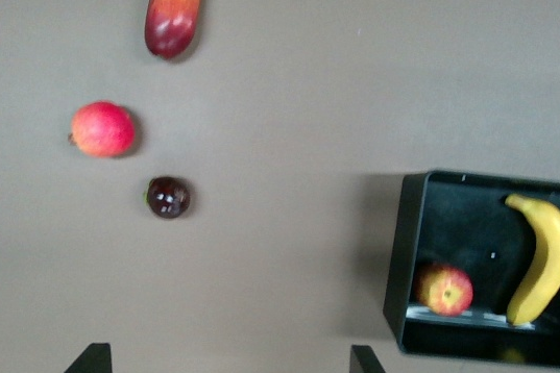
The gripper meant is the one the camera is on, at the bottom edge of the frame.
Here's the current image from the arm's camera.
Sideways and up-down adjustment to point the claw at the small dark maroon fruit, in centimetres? 11cm to the left / 5cm up
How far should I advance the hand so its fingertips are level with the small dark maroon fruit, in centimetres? 39cm
